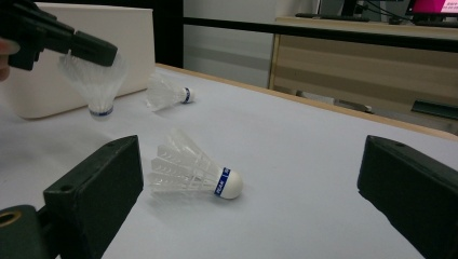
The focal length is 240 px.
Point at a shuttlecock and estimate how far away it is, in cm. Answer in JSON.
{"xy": [96, 80], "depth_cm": 25.0}
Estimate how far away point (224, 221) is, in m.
0.191
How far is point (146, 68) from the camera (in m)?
0.452
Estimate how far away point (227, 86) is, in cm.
52.0
